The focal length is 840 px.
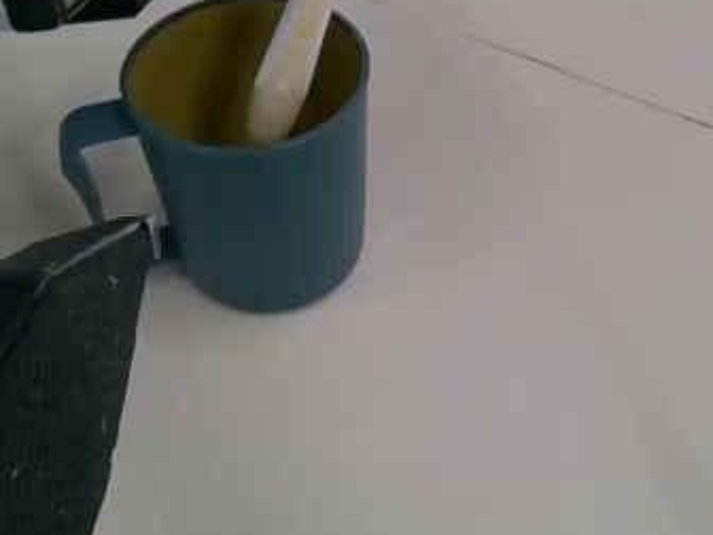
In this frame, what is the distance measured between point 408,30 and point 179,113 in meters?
0.167

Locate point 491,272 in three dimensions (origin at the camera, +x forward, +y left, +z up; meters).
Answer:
(0.320, -0.051, -0.002)

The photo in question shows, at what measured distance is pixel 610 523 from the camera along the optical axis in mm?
261

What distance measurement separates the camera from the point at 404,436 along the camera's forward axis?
0.283 meters

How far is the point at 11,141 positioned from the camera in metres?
0.366

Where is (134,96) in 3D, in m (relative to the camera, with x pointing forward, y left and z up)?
(0.257, 0.068, 0.053)

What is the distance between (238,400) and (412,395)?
0.059 metres

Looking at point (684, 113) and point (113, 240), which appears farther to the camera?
point (684, 113)

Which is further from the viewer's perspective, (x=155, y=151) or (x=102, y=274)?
(x=155, y=151)

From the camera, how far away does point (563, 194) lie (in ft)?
1.123

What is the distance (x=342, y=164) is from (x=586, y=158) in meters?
0.140

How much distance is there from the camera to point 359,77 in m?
0.253

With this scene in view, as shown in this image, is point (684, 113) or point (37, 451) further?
point (684, 113)

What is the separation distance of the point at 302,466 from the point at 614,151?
190mm

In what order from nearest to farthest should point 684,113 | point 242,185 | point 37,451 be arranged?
point 37,451 < point 242,185 < point 684,113

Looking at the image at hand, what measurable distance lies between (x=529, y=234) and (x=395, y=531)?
127 millimetres

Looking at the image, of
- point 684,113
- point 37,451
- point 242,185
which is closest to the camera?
point 37,451

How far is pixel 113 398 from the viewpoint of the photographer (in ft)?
0.306

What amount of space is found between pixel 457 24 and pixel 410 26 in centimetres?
2.4

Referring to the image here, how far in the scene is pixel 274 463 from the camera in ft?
0.916

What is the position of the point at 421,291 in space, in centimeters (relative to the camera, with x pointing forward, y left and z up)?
(31.5, -2.4, -0.9)

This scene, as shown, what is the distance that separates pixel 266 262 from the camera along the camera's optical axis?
285 millimetres

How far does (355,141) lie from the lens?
263 millimetres
